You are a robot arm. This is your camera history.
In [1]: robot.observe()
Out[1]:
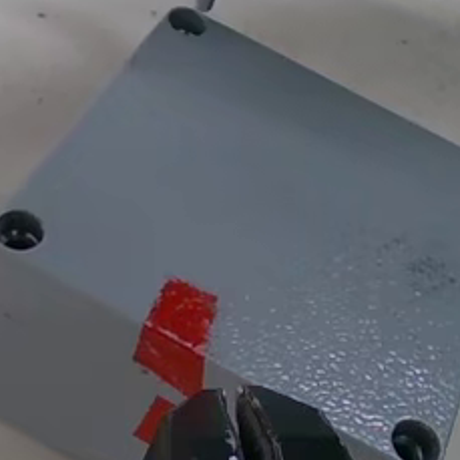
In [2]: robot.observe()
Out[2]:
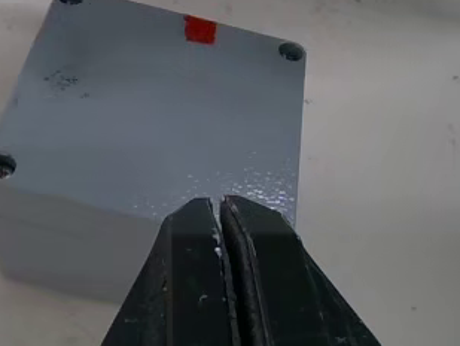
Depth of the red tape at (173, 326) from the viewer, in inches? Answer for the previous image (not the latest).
4.5 inches

